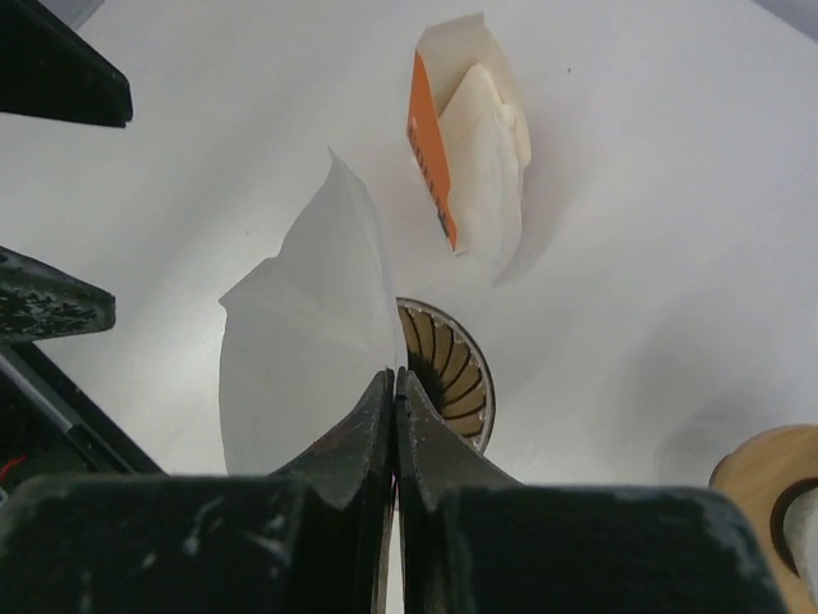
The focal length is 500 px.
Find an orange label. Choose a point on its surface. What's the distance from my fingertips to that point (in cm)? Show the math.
Where the fingertips would meet: at (396, 379), depth ≈ 14.9 cm
Orange label: at (424, 128), depth ≈ 40.3 cm
Ahead = object depth - fingertip depth = 40.3 - 14.9 = 25.4 cm
Right of the fingertips ≈ 1.7 cm
Down from the fingertips ≈ -16.7 cm
Distance = √(ahead² + right² + down²) = √(25.4² + 1.7² + (-16.7)²) = 30.4 cm
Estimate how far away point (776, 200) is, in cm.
45.2
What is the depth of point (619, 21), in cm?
48.2
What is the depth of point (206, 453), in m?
0.463
